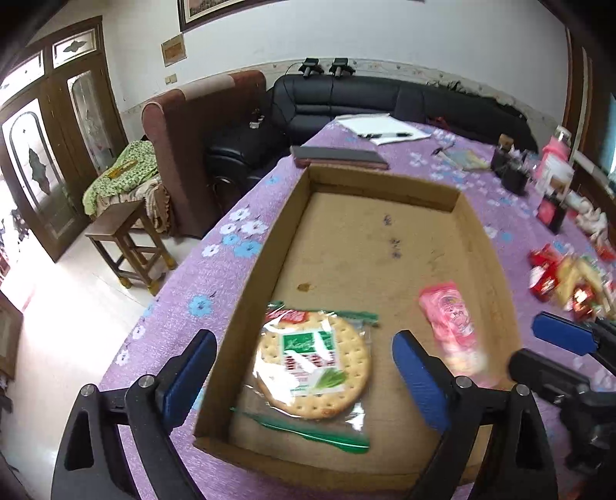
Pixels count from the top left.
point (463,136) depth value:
103.2 cm
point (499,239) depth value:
23.4 cm
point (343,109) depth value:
119.3 cm
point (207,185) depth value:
126.0 cm
